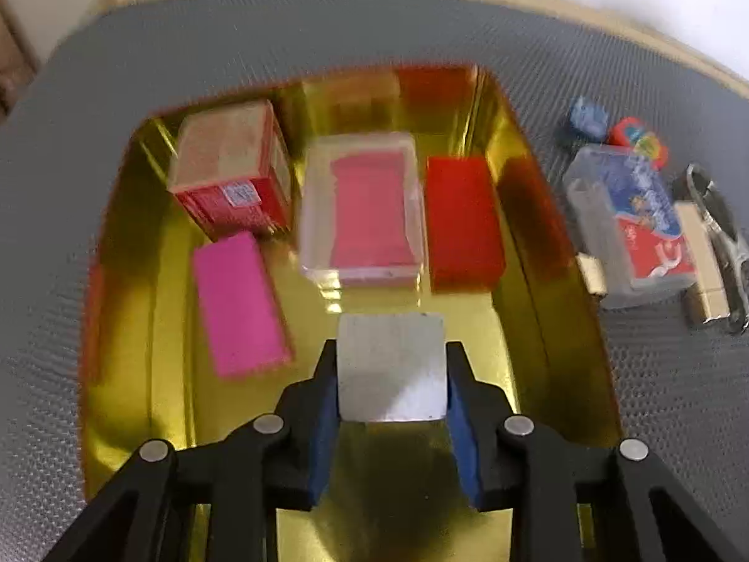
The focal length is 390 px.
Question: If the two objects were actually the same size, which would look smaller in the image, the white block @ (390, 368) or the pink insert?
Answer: The pink insert.

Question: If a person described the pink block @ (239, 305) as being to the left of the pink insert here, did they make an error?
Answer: No.

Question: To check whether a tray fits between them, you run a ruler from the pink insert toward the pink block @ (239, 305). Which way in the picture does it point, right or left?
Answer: Left.

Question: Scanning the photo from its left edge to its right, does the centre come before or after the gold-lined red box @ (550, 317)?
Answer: Before.

